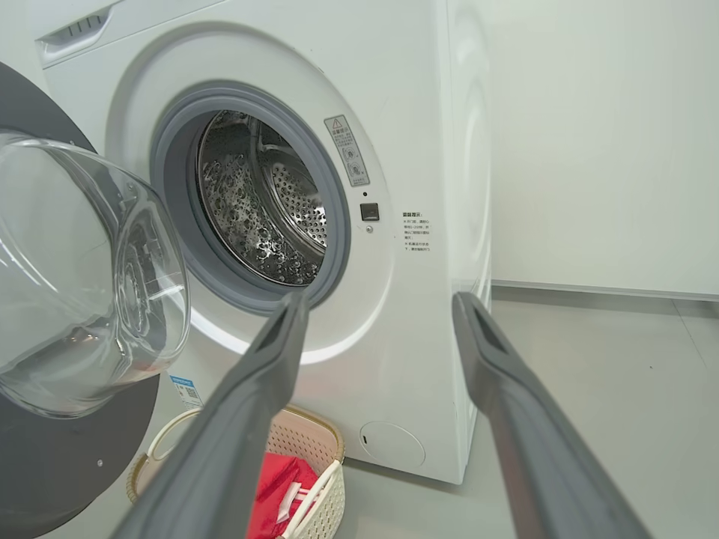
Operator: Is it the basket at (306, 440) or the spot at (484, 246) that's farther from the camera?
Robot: The spot at (484, 246)
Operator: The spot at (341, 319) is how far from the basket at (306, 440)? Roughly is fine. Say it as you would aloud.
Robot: Two hundred twenty-seven millimetres
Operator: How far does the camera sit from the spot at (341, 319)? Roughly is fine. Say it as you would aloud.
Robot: Five hundred nineteen millimetres
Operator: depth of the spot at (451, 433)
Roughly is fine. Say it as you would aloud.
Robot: Five hundred eight millimetres
